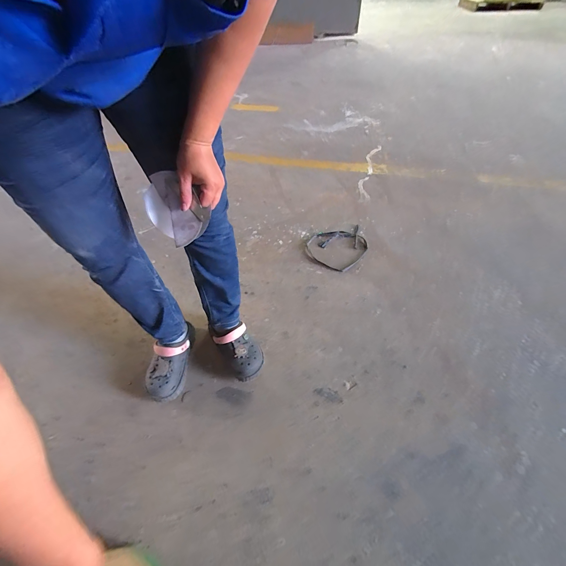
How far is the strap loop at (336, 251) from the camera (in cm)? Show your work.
Edge pixels: (304, 248), (368, 248)
Real size ≈ 26.6 cm
Apparent size = 368 - 304 = 64 px
Focal length ≈ 270 px
Distance = focal length * real size / apparent size = 270 * 26.6 / 64 = 112.2 cm
